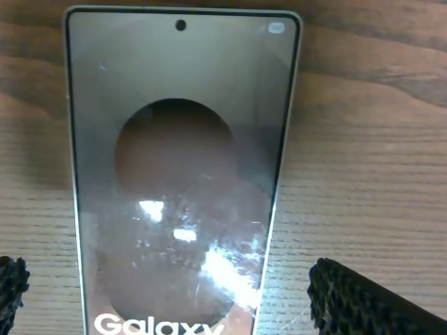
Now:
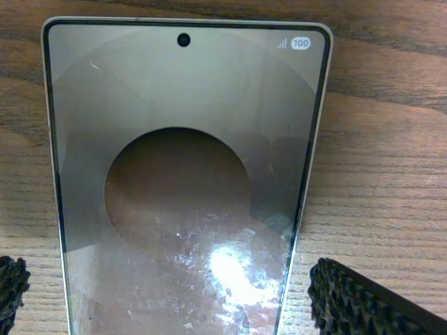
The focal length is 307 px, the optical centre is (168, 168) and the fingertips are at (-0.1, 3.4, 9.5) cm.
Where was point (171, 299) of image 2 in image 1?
[170, 251]
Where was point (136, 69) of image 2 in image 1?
[142, 50]
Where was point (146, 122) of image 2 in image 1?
[149, 95]
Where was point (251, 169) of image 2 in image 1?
[237, 135]
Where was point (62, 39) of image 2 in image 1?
[81, 24]
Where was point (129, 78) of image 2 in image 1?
[136, 58]
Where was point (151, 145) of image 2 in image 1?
[154, 115]
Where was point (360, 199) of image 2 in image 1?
[332, 164]
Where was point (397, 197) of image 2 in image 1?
[363, 162]
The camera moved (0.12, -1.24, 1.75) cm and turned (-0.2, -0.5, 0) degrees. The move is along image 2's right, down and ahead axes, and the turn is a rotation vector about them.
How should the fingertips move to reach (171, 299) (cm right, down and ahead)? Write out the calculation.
Match in image 1: (170, 251)
Lens distortion: small
With the camera's turn undone = (170, 251) rotated by (0.2, 0.5, 0) degrees = (173, 250)
Disparity in y = 250 - 299 = -49 px
Pixels from centre = 250 - 168 = 82 px
Depth = (focal length · move down - pixels from centre · move ahead) / disparity = (307 · (-1.24) - 82 · 1.75) / (-49) = (-380.68 - 143.5) / (-49) = -524.18 / (-49) = 10.7 cm
Right of the camera = (x - centre x) · depth / focal length = (171 - 168) · 10.7 / 307 = 0.1 cm
Down from the camera = (y - centre y) · depth / focal length = (299 - 168) · 10.7 / 307 = 4.6 cm
From the fingertips = (right, down, depth) - fingertips = (0.1, 4.6, 10.7) - (-0.1, 3.4, 9.5) = (0.2, 1.2, 1.2) cm
If I closed now, would that point be between the fingertips? maybe
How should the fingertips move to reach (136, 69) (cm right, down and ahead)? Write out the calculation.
Match in image 1: (142, 50)
Lens distortion: small
With the camera's turn undone = (142, 50) rotated by (0.2, 0.5, 0) degrees = (145, 49)
Disparity in y = 49 - 69 = -20 px
Pixels from centre = 49 - 168 = -119 px
Depth = (focal length · move down - pixels from centre · move ahead) / disparity = (307 · (-1.24) - (-119) · 1.75) / (-20) = (-380.68 - (-208.25)) / (-20) = -172.43 / (-20) = 8.6 cm
Right of the camera = (x - centre x) · depth / focal length = (136 - 168) · 8.6 / 307 = -0.9 cm
Down from the camera = (y - centre y) · depth / focal length = (69 - 168) · 8.6 / 307 = -2.8 cm
From the fingertips = (right, down, depth) - fingertips = (-0.9, -2.8, 8.6) - (-0.1, 3.4, 9.5) = (-0.8, -6.2, -0.9) cm
If I closed now, would that point be between the fingertips? no
